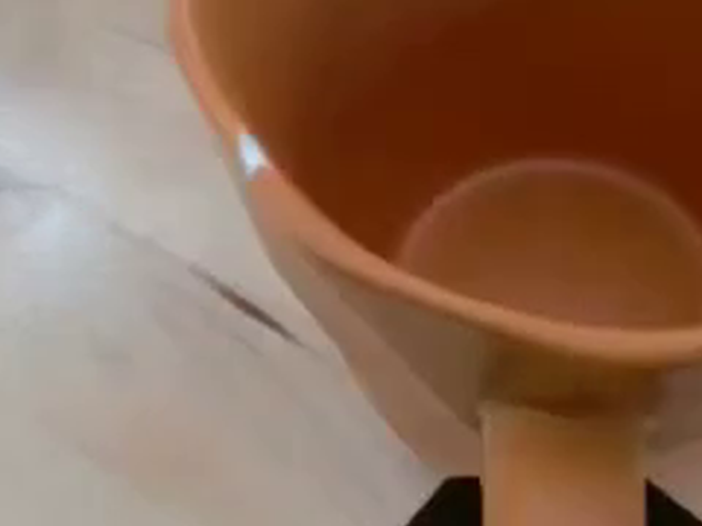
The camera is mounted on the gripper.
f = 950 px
Q1. From the camera's viewpoint, is the spot at column 478, row 188 closer in than the spot at column 223, row 322? Write 1 for yes and 0 for no.
A1. 1

Q2. Guess how far the spot at column 62, row 89 is from the lens. I need it in inches.
A2. 10.2

Q3. How far apart, point to point, are the spot at column 10, row 366 and the spot at column 463, row 165 (inches)?
A3. 4.6

Q4. closer to camera: the spot at column 463, row 165 or the spot at column 232, row 235?
A4. spot at column 463, row 165

Q5. From this vantage point, how far off is the spot at column 10, row 366 (inches)?
A5. 8.4

Q6. Distance of the spot at column 481, row 211 from the lens (inches)?
A6. 6.0

Q7. How distant is the spot at column 223, row 322 from the spot at column 62, row 89 (inches)?
A7. 3.7

